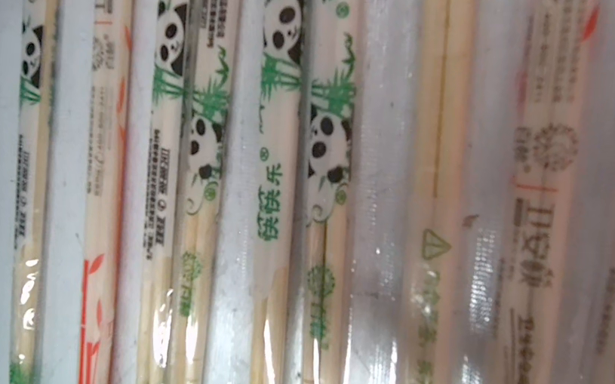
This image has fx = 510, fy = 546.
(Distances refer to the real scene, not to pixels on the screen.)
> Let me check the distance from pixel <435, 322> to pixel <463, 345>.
0.008 meters.
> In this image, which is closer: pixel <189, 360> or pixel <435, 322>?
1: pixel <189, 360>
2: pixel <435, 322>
2
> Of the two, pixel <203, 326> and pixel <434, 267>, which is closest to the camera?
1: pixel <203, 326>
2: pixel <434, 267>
2
